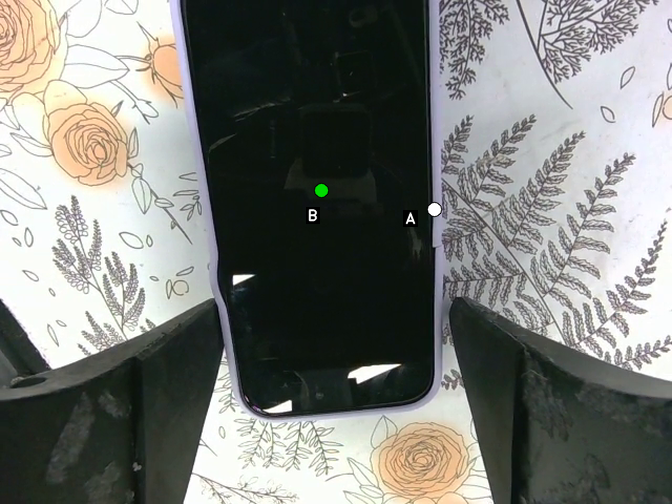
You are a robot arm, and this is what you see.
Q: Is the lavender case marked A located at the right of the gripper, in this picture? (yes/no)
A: Yes.
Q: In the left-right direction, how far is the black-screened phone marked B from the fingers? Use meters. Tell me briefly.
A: Just about 0.004 m left.
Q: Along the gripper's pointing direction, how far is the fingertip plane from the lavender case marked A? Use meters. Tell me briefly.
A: About 0.015 m along the axis.
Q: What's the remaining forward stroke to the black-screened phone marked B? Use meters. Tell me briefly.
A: Still 0.017 m.
